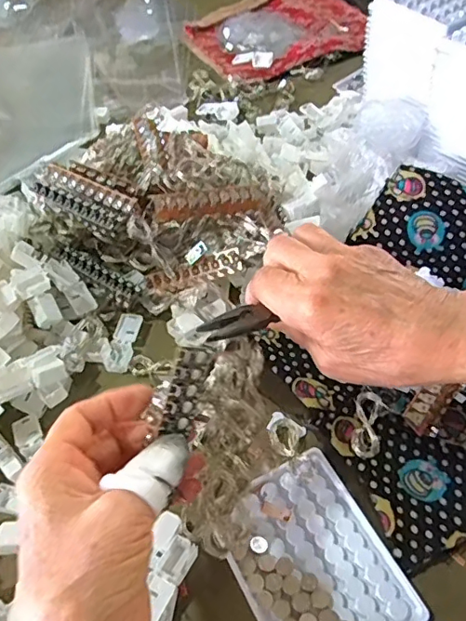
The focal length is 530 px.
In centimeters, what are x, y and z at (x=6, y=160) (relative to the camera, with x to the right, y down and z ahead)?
(-26.9, -17.7, 64.8)

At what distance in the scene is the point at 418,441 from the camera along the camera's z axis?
380 mm

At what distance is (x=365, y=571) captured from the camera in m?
0.33

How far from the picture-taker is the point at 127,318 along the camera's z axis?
0.47 meters

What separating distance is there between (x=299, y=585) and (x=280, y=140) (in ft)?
1.49

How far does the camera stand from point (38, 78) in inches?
28.65

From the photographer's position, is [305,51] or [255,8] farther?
[255,8]

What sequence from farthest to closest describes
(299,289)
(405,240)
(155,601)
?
(405,240)
(155,601)
(299,289)

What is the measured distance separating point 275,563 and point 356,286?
0.616 ft

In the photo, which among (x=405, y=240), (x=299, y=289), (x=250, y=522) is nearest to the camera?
(x=299, y=289)

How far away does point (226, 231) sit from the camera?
0.49 meters

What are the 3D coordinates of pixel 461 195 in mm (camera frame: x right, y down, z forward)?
(197, -98, 452)

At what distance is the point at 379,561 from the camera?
1.082 feet

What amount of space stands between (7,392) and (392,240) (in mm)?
337

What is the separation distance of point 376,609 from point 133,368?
0.843 feet

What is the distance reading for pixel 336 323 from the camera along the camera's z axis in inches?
10.81

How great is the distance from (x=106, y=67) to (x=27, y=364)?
0.53m

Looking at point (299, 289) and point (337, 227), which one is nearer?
point (299, 289)

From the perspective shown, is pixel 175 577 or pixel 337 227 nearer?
pixel 175 577

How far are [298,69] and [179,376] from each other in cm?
60.0

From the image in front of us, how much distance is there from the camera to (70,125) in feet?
2.22

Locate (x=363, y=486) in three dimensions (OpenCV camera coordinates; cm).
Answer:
(9.1, 12.3, 35.8)

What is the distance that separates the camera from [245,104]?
0.68 meters
